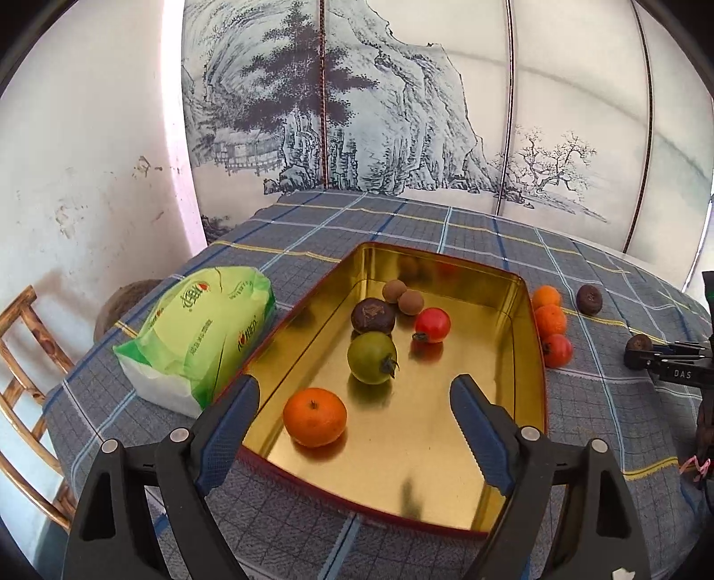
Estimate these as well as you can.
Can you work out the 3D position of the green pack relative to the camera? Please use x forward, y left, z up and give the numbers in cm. 16.7, 10.2, -1.6
